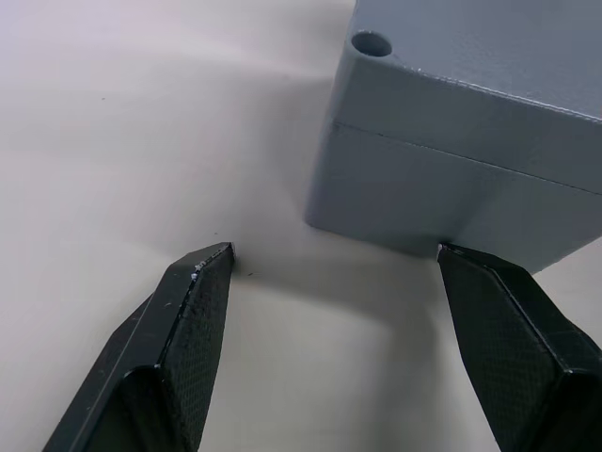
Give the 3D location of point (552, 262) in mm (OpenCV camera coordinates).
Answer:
(71, 10, 103)

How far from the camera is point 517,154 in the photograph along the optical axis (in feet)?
0.253

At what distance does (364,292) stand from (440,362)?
0.028 meters

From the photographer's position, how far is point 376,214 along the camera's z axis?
10.2 centimetres

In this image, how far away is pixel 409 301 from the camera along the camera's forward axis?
0.363ft

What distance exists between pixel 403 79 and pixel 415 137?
14 mm

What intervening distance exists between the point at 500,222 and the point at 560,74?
36 millimetres

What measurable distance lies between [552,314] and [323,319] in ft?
0.187

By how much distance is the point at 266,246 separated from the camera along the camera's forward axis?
0.379 ft

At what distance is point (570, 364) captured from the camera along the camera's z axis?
5.5cm

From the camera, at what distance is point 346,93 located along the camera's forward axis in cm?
7.4

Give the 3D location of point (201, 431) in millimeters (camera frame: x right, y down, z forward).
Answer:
(-19, 39, 70)

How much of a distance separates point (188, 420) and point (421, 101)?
0.238 feet

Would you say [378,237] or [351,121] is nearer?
[351,121]

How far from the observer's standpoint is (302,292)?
10.8 cm

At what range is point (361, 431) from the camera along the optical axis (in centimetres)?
9.0

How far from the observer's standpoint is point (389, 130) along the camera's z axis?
79mm

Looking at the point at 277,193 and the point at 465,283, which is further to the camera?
the point at 277,193

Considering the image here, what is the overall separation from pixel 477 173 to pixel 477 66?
23mm

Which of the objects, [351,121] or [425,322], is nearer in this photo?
[351,121]

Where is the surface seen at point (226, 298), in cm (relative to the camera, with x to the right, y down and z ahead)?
(-1.8, 1.8, 8.9)
